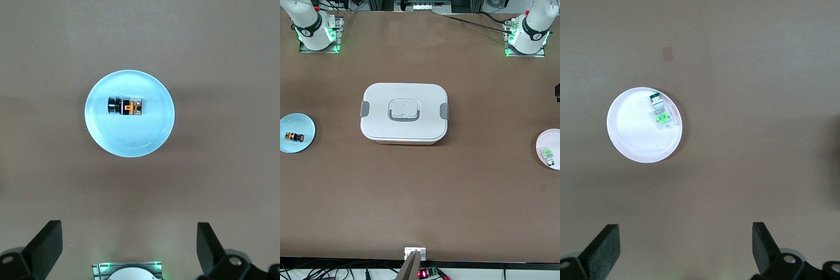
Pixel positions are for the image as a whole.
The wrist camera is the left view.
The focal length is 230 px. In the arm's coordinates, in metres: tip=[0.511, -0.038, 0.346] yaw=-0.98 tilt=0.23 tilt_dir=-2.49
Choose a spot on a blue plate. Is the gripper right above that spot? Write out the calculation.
Blue plate: pixel (151, 131)
Going straight down, the gripper lands at: (137, 116)
Gap right in the image ≈ 0.031 m
Gap up in the image ≈ -0.035 m
Image right, in the arm's axes = (cos(yaw), sin(yaw)) = (cos(-0.98), sin(-0.98)) = (0.557, -0.830)
Image up, in the arm's axes = (-sin(yaw), cos(yaw)) = (0.830, 0.557)
Move = gap right × image right + gap up × image up = 0.031 × (0.557, -0.830) + (-0.035) × (0.830, 0.557) = (-0.012, -0.045) m
Goal = tip + move = (0.511, -0.038) + (-0.012, -0.045) = (0.499, -0.083) m
Distance to move = √((-0.012)² + (-0.045)²) = 0.047 m
Lined up (within 0.02 m)? 0.047 ≥ 0.02, so no
